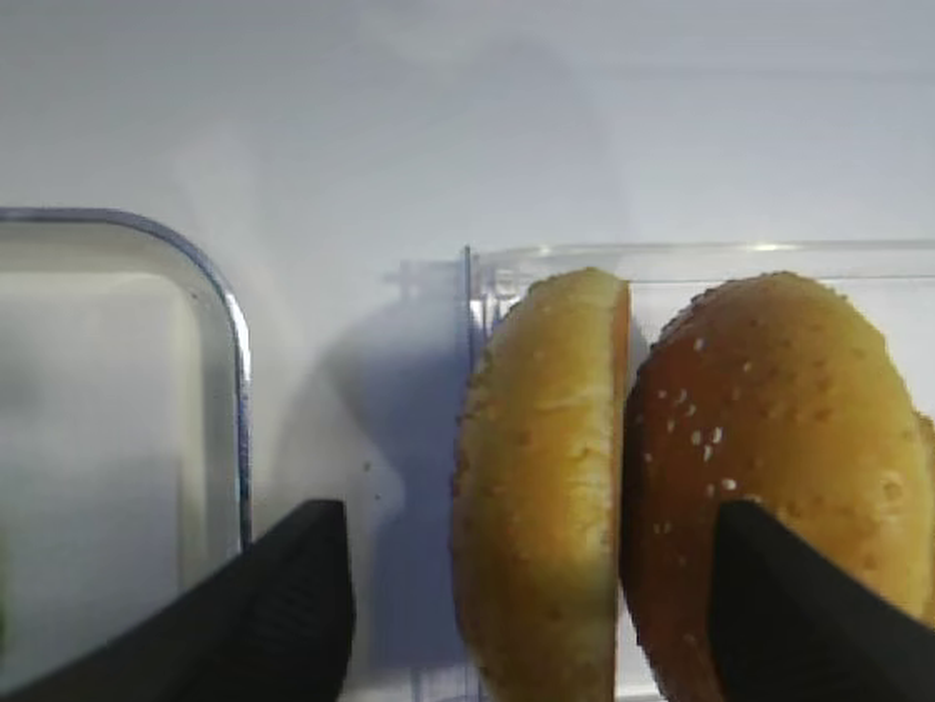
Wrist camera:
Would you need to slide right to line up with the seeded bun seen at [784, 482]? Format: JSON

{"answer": true}

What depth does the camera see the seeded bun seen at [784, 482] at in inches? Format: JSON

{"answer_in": 5.0}

